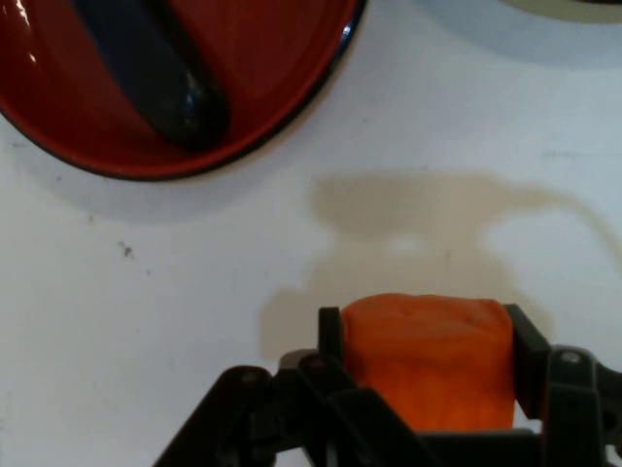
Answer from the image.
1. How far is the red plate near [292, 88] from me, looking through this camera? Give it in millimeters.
295mm
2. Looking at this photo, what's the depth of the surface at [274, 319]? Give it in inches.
12.7in
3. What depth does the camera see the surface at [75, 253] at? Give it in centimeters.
35.2cm
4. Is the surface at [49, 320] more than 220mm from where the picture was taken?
Yes
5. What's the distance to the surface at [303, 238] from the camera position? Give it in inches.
12.4in
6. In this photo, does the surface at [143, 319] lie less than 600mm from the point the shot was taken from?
Yes
